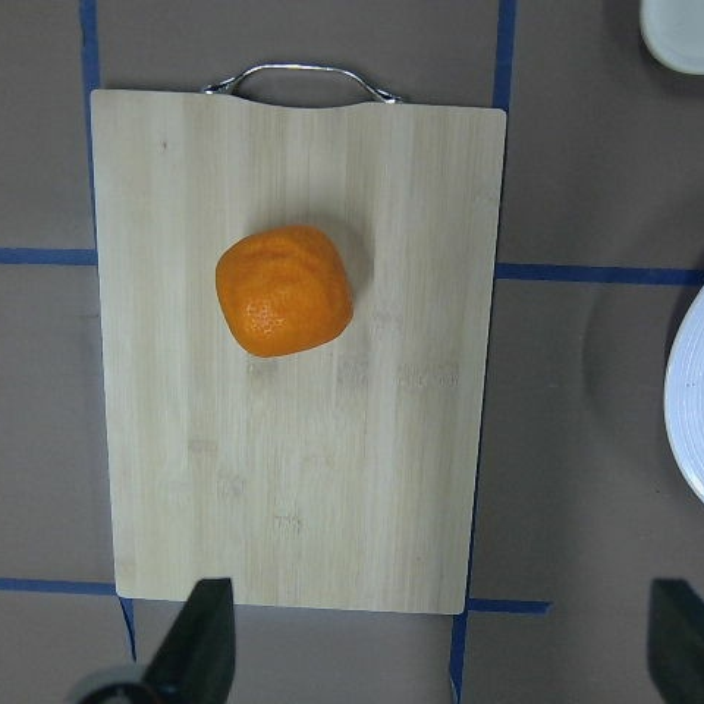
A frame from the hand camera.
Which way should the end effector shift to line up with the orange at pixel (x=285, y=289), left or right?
Left
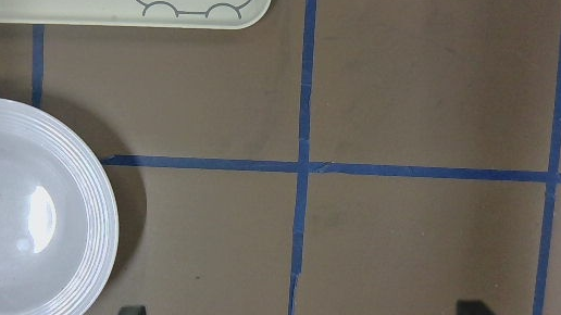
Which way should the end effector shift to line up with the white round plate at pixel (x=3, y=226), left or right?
Left
